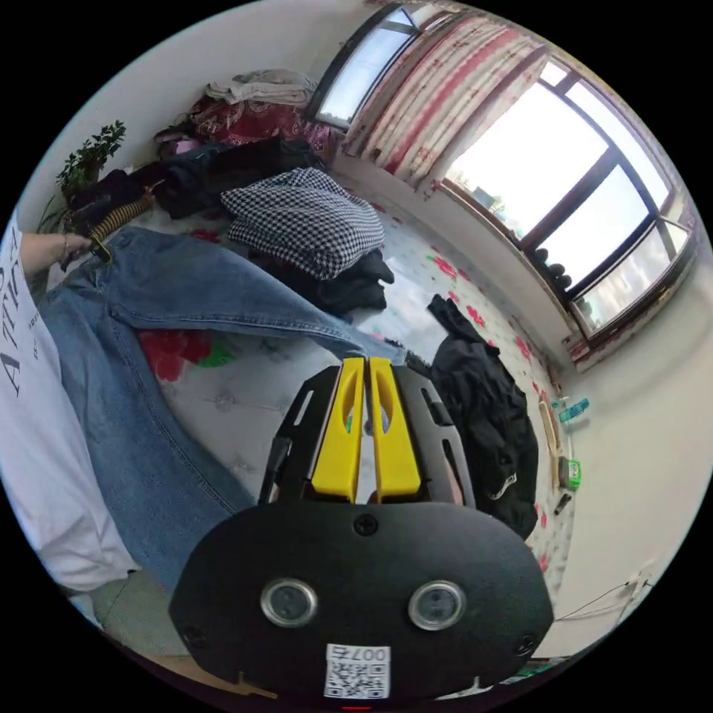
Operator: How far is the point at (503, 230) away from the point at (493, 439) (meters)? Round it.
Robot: 1.84 m.
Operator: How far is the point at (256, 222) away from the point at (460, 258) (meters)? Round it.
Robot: 1.66 m.
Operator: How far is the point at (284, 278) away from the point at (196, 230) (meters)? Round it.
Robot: 0.51 m.
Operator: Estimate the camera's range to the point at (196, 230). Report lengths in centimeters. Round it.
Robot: 56 cm.
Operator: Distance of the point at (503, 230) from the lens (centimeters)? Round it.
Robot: 131 cm.
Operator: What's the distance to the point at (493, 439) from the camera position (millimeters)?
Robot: 460 mm.
